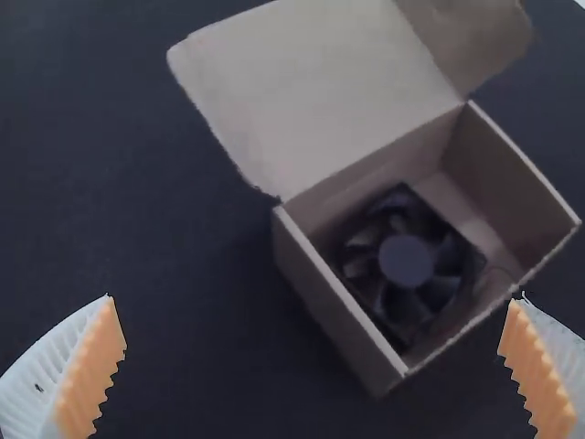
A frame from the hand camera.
Weighing pixel (201, 101) against pixel (416, 171) for camera distance, the nearer is pixel (201, 101).
The distance between the lens and pixel (210, 276) is 37.2 centimetres.
The scene depth at pixel (282, 294) is 37.0 centimetres.
